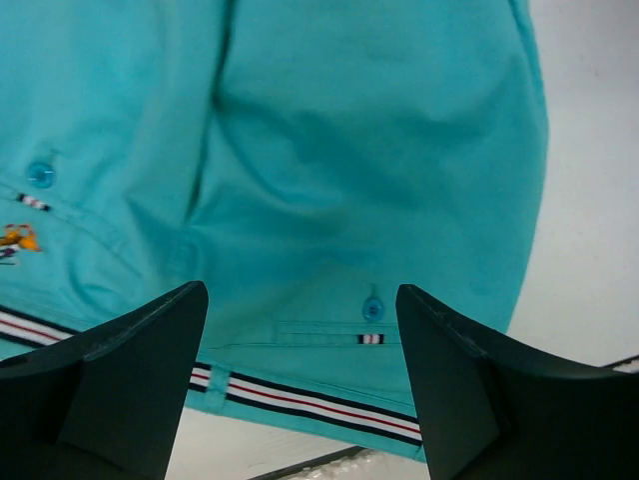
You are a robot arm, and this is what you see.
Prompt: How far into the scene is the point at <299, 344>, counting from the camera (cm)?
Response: It's about 25.9 cm away.

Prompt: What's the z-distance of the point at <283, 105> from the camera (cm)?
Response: About 20.7 cm from the camera.

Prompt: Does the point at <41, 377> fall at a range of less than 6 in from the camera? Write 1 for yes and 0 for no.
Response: 1

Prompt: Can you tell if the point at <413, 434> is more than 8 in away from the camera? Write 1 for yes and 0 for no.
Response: 1

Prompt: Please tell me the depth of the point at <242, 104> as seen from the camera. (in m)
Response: The camera is 0.207 m from the point at <242, 104>.

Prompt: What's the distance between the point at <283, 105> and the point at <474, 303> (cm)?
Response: About 17.4 cm.

